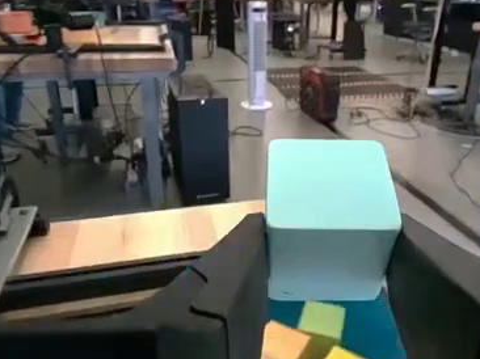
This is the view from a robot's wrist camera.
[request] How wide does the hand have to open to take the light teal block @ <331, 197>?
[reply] 30 millimetres
